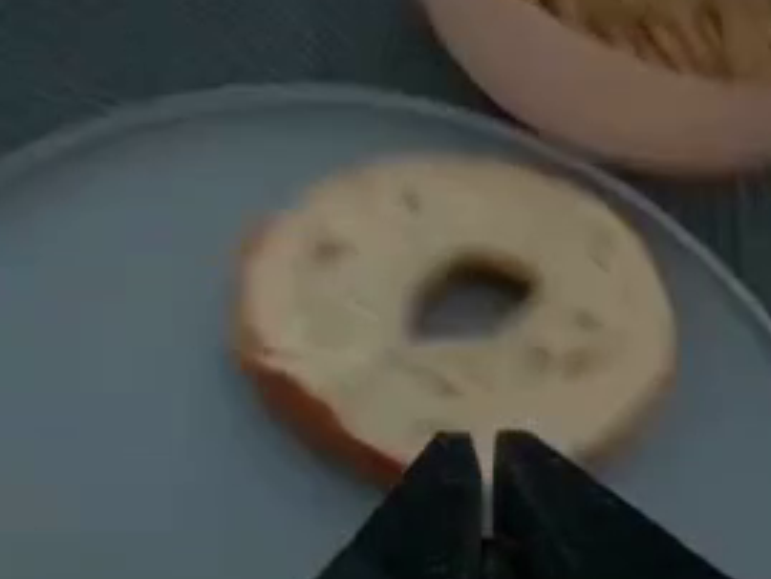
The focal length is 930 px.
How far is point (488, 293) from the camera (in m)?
0.253
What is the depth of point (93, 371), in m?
0.239
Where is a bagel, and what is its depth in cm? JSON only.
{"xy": [411, 222], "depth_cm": 24.6}
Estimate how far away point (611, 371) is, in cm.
23.6
